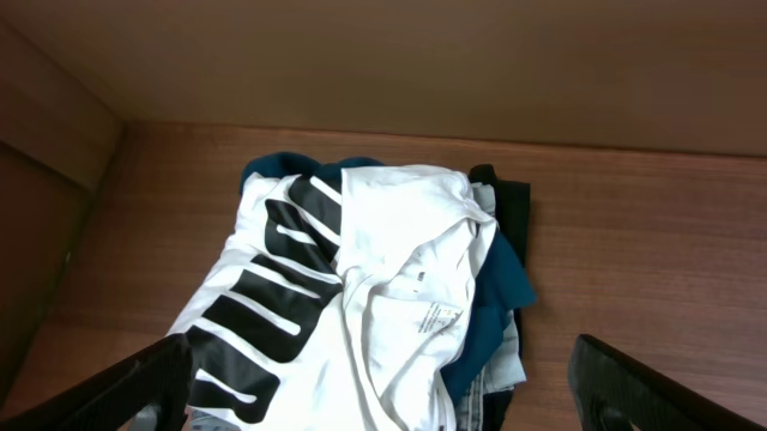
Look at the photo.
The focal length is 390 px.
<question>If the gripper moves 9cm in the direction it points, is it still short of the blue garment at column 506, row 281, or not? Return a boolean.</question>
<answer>True</answer>
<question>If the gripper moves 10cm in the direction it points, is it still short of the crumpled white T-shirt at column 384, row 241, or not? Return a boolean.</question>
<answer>True</answer>
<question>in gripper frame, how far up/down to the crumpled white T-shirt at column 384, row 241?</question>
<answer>Down 8.0cm</answer>
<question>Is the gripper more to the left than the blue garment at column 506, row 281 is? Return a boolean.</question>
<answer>True</answer>
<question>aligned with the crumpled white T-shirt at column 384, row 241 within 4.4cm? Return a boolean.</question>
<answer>False</answer>
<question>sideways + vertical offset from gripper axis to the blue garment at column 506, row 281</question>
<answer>Right 10.5cm, down 12.5cm</answer>
